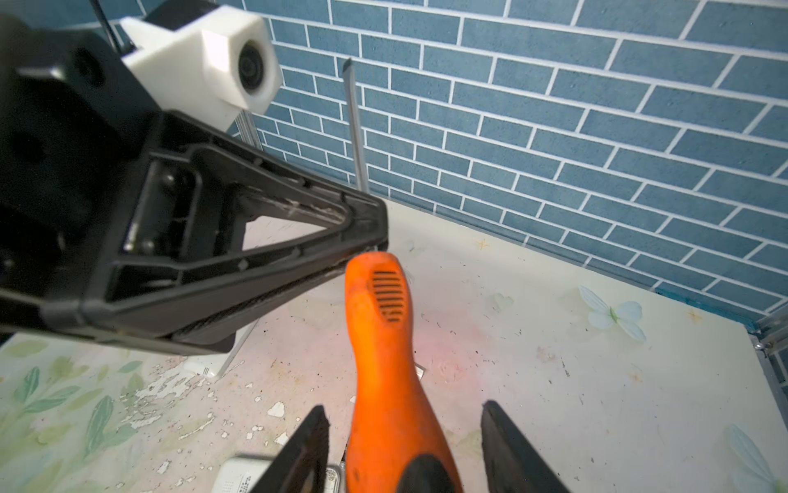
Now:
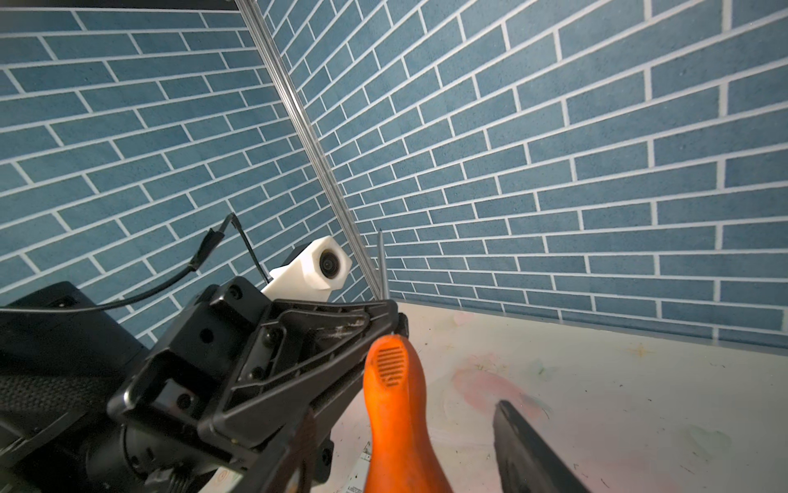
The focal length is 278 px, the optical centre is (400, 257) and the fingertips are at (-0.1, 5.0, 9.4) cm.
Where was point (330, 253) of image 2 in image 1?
[254, 50]
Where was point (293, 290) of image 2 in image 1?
[179, 84]
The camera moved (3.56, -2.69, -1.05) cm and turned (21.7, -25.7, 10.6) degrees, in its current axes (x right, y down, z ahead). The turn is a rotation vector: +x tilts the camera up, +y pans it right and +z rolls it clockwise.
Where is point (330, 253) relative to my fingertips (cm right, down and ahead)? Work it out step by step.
In image 1: (254, 50)
Lens distortion: small, but non-square pixels can throw off triangulation
Estimated depth: about 21.9 cm
Right of the camera = (x - centre x) * depth / focal length = (330 - 400) * 21.9 / 278 = -5.5 cm
Down from the camera = (y - centre y) * depth / focal length = (253 - 257) * 21.9 / 278 = -0.3 cm
From the fingertips = (right, down, depth) - fingertips = (-5.5, -0.3, 21.9) - (-0.1, 5.0, 9.4) = (-5.4, -5.3, 12.5) cm
Between the fingers? no
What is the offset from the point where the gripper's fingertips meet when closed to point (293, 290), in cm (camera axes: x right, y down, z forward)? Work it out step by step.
In image 1: (179, 84)
Lens distortion: small, but non-square pixels can throw off triangulation
Estimated depth: about 20.2 cm
Right of the camera: about -7.8 cm
Down from the camera: about 2.2 cm
From the fingertips = (right, down, depth) - fingertips = (-7.8, 2.2, 20.2) - (-0.1, 5.0, 9.4) = (-7.7, -2.8, 10.8) cm
Between the fingers? no
